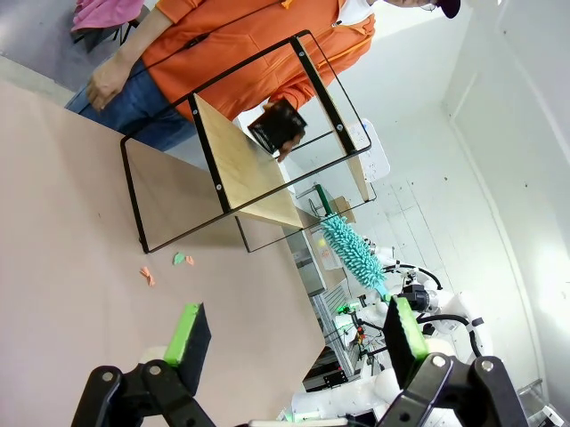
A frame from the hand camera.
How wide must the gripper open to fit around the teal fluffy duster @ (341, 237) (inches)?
My estimate is 3.8 in.
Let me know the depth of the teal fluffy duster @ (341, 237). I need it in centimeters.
The teal fluffy duster @ (341, 237) sits about 100.7 cm away.
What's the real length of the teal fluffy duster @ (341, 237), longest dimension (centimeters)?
Somewhere around 31.0 cm.
